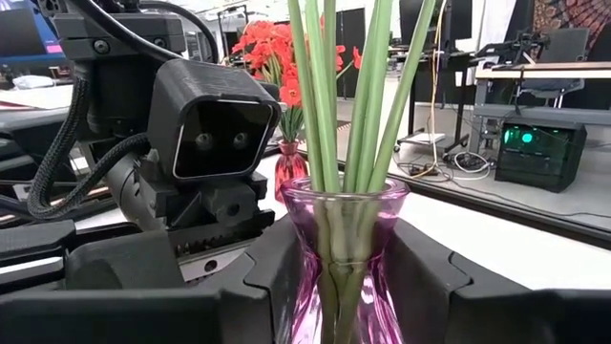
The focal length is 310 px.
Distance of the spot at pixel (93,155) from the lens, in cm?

roughly 19.4 cm

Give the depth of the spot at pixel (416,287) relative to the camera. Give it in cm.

roughly 7.4 cm

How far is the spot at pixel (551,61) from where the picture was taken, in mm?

roughly 3162 mm

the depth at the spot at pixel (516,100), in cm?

roughly 272.2 cm

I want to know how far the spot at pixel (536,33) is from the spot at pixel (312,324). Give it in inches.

roughly 151.1 in

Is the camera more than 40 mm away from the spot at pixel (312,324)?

yes

